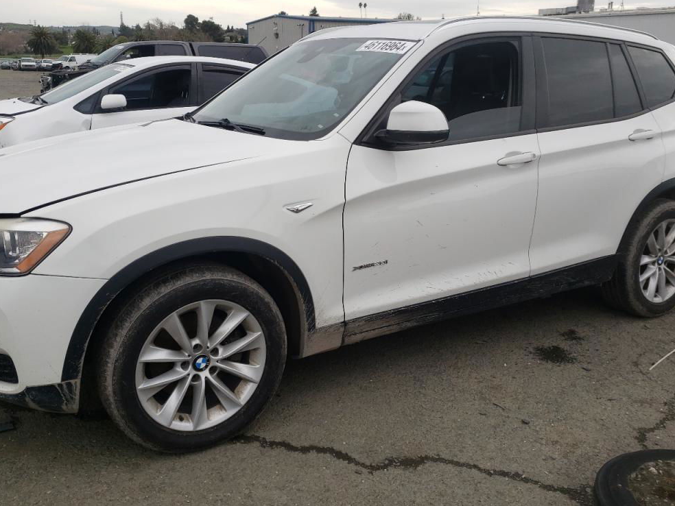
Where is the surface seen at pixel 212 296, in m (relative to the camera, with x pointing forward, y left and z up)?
(2.80, 0.51, -0.18)

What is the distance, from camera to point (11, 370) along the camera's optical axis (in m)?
2.61

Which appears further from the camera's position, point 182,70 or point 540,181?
point 182,70

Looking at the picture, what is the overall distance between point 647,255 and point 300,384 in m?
2.40

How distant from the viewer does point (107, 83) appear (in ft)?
23.1

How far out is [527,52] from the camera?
3720 mm

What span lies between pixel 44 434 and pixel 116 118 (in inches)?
178

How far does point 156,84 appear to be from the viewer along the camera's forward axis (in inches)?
286

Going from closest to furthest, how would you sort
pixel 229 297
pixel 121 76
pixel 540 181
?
pixel 229 297, pixel 540 181, pixel 121 76

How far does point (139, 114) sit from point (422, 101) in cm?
437

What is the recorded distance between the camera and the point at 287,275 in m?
2.99

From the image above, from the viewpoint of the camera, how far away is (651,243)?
14.2 feet

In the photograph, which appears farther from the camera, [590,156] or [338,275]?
[590,156]

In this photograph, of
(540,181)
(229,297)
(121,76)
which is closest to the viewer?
(229,297)

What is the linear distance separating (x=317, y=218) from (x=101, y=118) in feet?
15.7

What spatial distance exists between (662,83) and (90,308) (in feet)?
12.2

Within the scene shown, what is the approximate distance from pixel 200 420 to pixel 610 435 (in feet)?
6.09

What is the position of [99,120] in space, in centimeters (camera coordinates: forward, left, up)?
(697, 244, 136)

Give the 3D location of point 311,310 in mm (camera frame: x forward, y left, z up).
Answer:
(3110, 117, -260)

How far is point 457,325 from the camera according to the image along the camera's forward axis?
14.5ft

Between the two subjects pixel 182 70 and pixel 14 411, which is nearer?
pixel 14 411

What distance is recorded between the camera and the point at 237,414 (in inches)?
118

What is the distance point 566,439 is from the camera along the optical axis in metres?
3.12
